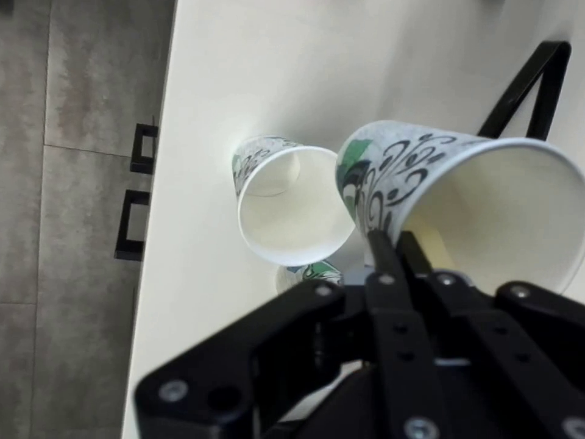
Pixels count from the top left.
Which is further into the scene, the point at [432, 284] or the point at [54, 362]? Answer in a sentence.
That's the point at [54, 362].
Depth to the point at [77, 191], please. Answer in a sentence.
Its depth is about 119.6 centimetres.
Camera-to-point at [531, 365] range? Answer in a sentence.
It's roughly 8.4 centimetres from the lens.
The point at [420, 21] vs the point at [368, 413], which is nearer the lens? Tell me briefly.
Looks like the point at [368, 413].
